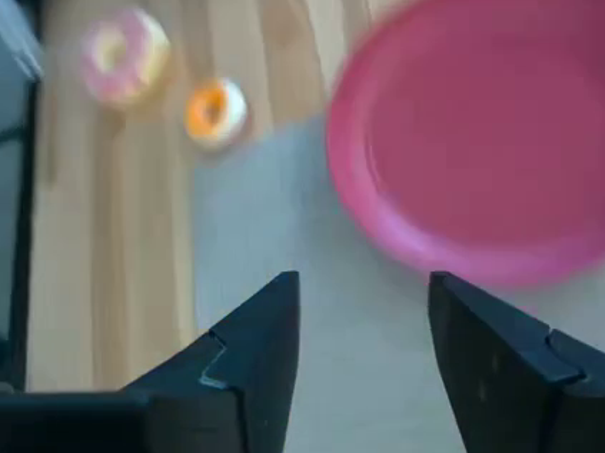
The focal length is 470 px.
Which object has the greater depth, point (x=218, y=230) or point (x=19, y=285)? point (x=19, y=285)
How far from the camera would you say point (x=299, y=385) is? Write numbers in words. twenty-eight centimetres
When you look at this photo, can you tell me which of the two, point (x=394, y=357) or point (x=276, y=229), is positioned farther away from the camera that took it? point (x=276, y=229)
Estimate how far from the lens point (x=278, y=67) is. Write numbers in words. thirty-five centimetres
